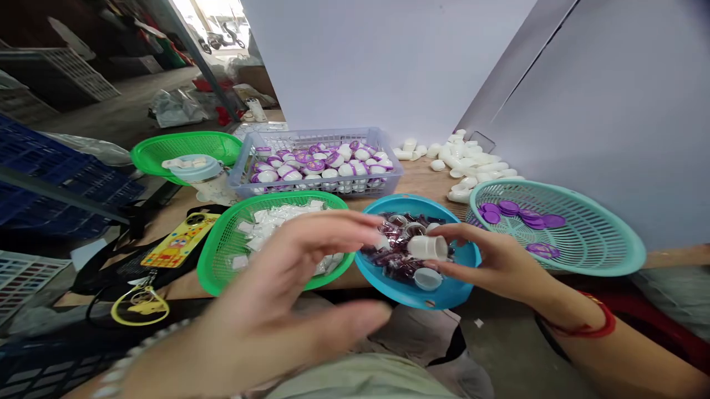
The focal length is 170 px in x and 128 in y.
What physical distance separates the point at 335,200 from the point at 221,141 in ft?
1.881

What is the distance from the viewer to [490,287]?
0.602 feet

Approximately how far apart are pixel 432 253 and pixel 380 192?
0.322 m

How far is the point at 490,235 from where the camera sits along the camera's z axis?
18.7 centimetres

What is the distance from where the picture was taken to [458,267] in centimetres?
19.8

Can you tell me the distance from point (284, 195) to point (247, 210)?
0.093 m

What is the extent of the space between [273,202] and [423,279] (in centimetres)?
38.6

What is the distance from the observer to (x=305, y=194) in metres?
0.424

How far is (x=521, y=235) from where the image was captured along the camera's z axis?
1.470 feet

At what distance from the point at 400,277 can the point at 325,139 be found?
1.865 ft

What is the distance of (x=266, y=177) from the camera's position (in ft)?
1.390

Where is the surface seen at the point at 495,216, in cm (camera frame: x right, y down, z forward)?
(39.3, 5.4, 47.9)

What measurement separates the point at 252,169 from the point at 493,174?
0.761 m

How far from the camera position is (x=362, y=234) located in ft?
0.269

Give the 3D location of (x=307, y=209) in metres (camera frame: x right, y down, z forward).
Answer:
(-0.112, 0.025, 0.427)

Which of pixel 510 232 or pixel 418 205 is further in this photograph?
pixel 510 232

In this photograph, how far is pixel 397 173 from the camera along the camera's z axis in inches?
17.15

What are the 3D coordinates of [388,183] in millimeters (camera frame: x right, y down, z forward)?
(96, -65, 483)

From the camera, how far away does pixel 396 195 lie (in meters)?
0.411
